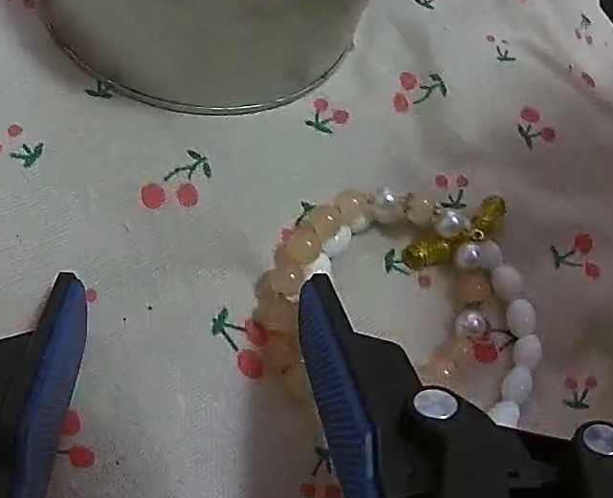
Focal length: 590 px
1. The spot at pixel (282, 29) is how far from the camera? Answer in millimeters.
Approx. 125 mm.
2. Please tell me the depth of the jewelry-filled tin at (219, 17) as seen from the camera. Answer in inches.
Approx. 4.6 in.
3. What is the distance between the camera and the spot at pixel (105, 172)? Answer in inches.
Approx. 5.2 in.
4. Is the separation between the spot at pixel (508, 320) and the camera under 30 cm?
Yes.
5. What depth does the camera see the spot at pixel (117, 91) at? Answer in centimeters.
Approx. 13.9 cm.
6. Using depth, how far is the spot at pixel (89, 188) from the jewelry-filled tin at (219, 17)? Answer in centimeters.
Approx. 4.9 cm.
